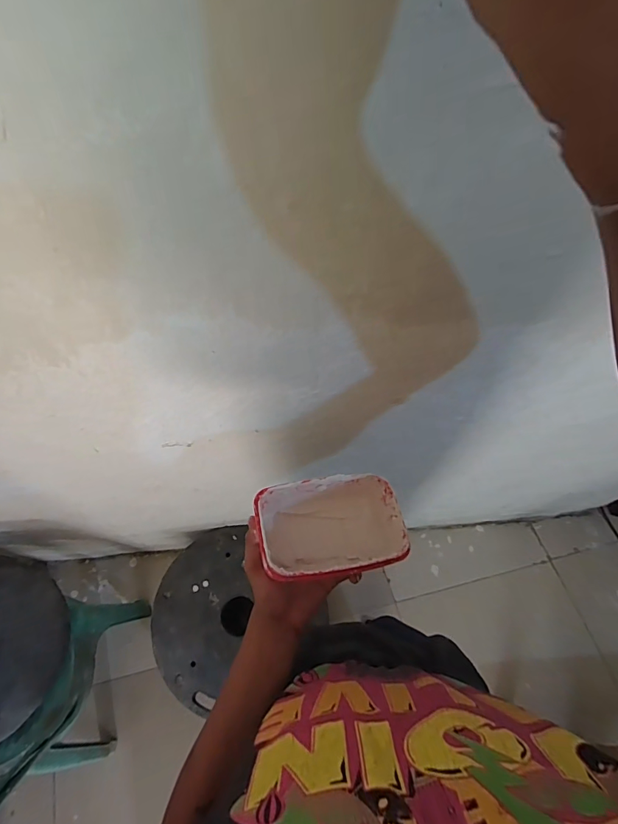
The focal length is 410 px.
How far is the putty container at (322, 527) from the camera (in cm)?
46.3
